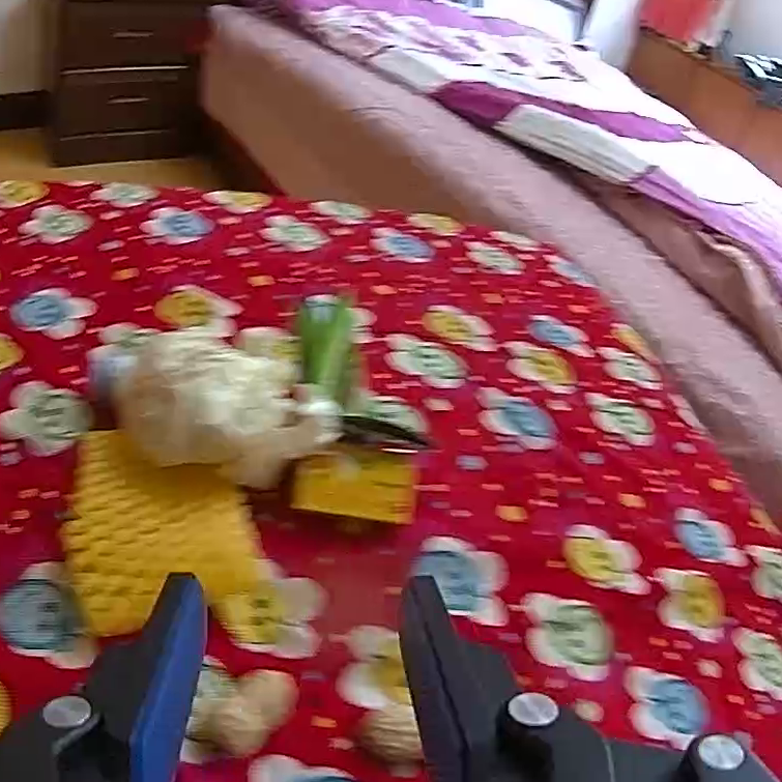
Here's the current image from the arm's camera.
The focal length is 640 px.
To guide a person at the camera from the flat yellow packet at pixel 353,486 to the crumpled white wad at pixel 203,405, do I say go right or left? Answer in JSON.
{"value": "left"}
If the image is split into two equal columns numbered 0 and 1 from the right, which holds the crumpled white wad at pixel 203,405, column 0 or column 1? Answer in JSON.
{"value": "column 1"}
